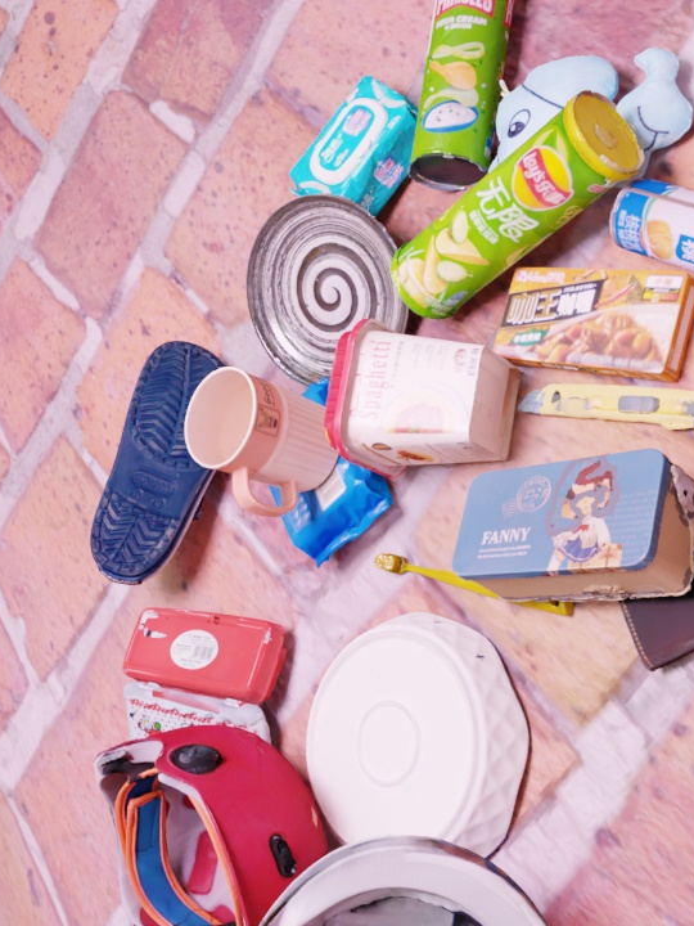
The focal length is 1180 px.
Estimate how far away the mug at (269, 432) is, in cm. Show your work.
Edge pixels: (186, 409), (327, 478)
Real size across the view ≈ 12.9 cm
Apparent size = √((327 - 186)² + (478 - 409)²) = 157 px
Depth = focal length · real size / apparent size = 1180 · 12.9 / 157 = 97.0 cm
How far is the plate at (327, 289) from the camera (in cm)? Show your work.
Edge pixels: (314, 195), (314, 383)
Real size across the view ≈ 16.9 cm
Apparent size = 383 - 195 = 188 px
Depth = focal length · real size / apparent size = 1180 · 16.9 / 188 = 106.1 cm
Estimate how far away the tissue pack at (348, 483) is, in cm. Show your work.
Edge pixels: (303, 392), (377, 519)
Real size across the view ≈ 12.9 cm
Apparent size = √((377 - 303)² + (519 - 392)²) = 147 px
Depth = focal length · real size / apparent size = 1180 · 12.9 / 147 = 103.6 cm
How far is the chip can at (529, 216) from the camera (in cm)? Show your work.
Edge pixels: (400, 296), (625, 120)
Real size across the view ≈ 22.2 cm
Apparent size = √((625 - 400)² + (296 - 120)²) = 286 px
Depth = focal length · real size / apparent size = 1180 · 22.2 / 286 = 91.6 cm
